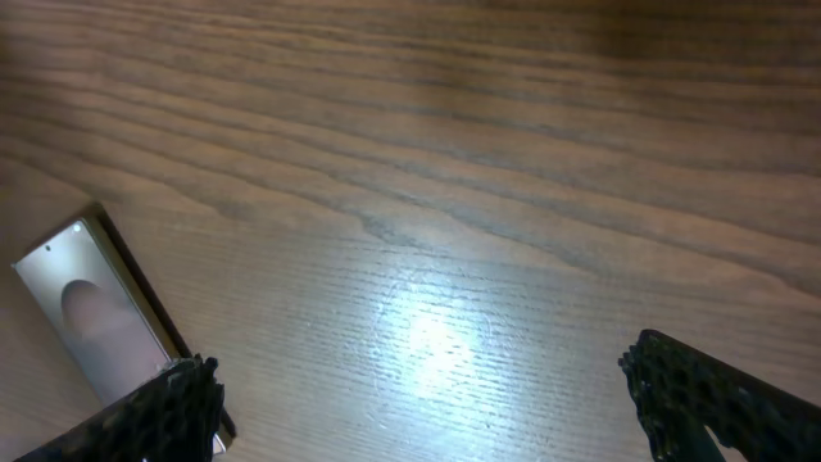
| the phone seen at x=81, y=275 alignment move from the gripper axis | Left: 0.19 m / down: 0.05 m. |
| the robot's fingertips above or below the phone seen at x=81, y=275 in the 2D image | Below. |
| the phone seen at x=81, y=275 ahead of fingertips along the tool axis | 0.13 m. |
